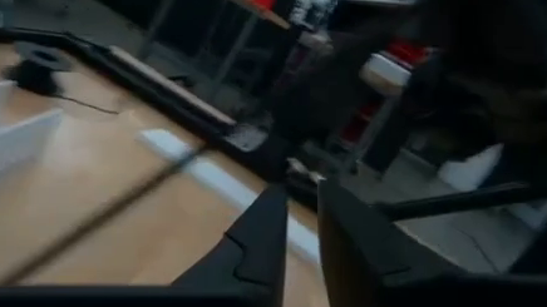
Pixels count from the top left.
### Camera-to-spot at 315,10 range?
Roughly 2.353 m.

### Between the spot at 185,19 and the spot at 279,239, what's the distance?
Roughly 3.649 m.

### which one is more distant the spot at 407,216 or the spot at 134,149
The spot at 407,216.

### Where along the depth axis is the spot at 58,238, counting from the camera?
Roughly 0.268 m.

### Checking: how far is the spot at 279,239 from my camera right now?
Roughly 0.073 m.

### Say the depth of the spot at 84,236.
Roughly 0.284 m.

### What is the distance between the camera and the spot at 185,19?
Roughly 3.440 m.

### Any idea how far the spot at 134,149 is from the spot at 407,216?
Roughly 0.357 m.

